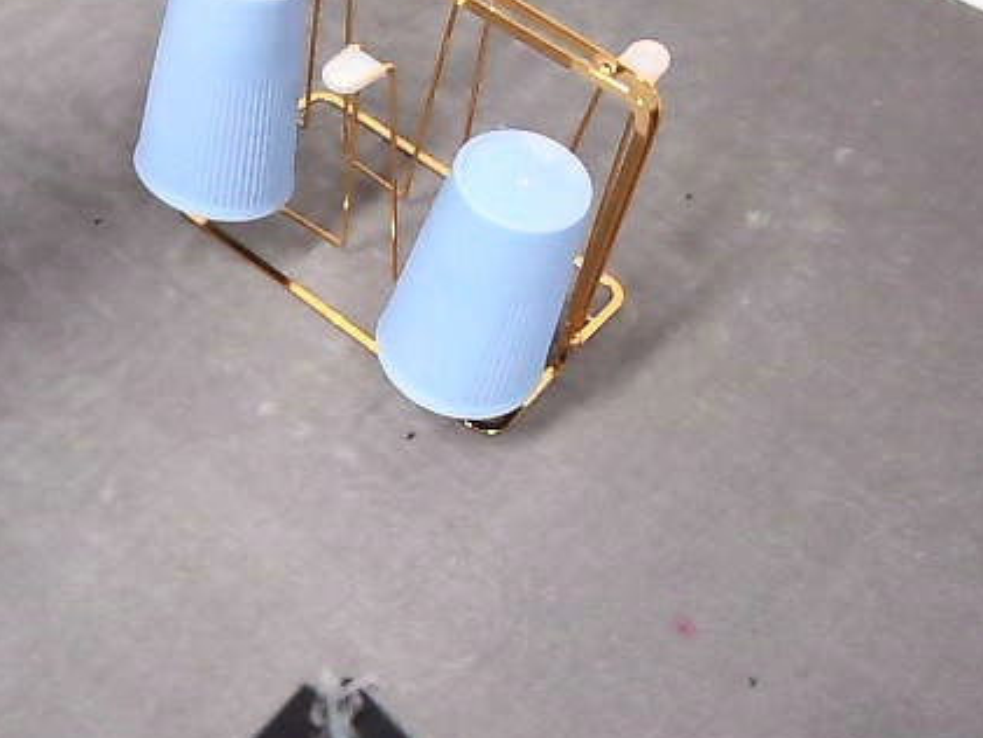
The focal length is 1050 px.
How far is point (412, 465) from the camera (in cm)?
51.6
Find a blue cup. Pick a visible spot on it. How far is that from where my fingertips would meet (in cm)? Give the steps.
Where the fingertips would meet: at (339, 708), depth ≈ 13.4 cm
Blue cup: at (215, 148), depth ≈ 46.4 cm
Ahead = object depth - fingertip depth = 46.4 - 13.4 = 33.0 cm
Right of the fingertips ≈ -5.5 cm
Down from the fingertips ≈ -18.3 cm
Straight-line distance = sqrt(ahead^2 + right^2 + down^2) = sqrt(33.0^2 + (-5.5)^2 + (-18.3)^2) = 38.1 cm
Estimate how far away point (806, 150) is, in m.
0.629
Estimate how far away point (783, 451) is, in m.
0.531
